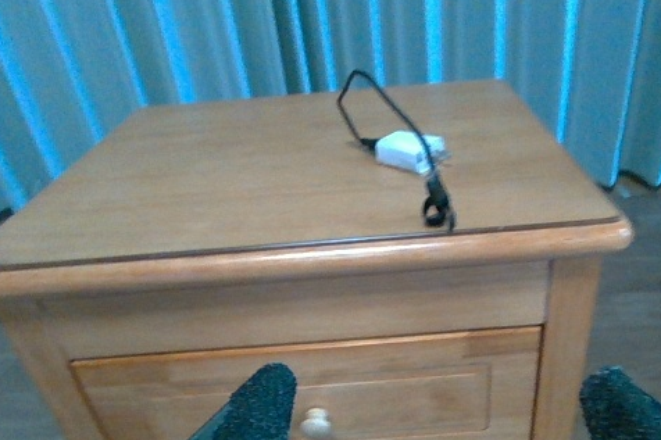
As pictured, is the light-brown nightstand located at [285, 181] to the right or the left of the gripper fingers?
left
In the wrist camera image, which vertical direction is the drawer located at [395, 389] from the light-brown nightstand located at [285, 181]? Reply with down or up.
down
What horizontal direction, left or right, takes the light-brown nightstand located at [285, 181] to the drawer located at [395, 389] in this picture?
right
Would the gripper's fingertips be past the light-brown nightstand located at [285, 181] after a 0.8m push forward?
Yep
